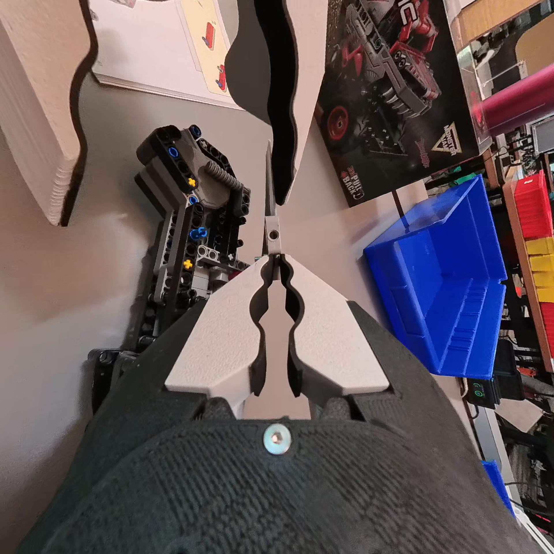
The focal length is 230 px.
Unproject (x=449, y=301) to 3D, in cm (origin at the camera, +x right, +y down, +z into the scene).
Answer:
(33.2, 4.8, 44.8)

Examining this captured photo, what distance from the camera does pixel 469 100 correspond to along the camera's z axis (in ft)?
0.70

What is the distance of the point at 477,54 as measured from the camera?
3.760ft

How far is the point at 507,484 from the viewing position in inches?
25.02

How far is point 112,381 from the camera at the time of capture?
0.12 m

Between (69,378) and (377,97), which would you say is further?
(377,97)

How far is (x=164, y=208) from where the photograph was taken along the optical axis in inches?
5.88

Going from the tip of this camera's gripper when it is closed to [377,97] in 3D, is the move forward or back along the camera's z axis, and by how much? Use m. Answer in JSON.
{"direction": "forward", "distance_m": 0.093}

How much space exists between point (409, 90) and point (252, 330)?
11.12 inches

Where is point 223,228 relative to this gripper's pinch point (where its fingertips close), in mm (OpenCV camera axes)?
(-36, -18, 5)

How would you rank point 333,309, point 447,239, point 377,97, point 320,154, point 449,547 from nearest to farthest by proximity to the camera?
point 449,547, point 333,309, point 377,97, point 320,154, point 447,239

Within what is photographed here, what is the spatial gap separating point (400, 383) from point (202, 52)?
0.29 metres

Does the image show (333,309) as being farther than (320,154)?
No

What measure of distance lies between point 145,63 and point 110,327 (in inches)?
7.62

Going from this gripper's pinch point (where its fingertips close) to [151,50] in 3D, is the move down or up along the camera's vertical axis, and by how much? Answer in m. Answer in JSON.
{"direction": "up", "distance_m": 0.159}

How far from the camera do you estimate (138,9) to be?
175mm

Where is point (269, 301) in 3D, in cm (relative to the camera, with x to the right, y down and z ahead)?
(-0.7, 2.3, 22.1)

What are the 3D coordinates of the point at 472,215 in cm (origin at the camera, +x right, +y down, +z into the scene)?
(37.4, -11.7, 44.4)

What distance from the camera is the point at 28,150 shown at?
61mm

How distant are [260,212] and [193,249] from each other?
0.361 ft

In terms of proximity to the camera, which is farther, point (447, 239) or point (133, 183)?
point (447, 239)

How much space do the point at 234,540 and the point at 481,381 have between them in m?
0.66

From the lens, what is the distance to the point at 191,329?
0.08 m

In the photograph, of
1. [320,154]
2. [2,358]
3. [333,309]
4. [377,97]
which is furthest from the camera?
[320,154]

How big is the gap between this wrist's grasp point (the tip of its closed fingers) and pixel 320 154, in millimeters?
210

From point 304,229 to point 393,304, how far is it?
170 millimetres

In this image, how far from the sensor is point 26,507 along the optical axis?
114 millimetres
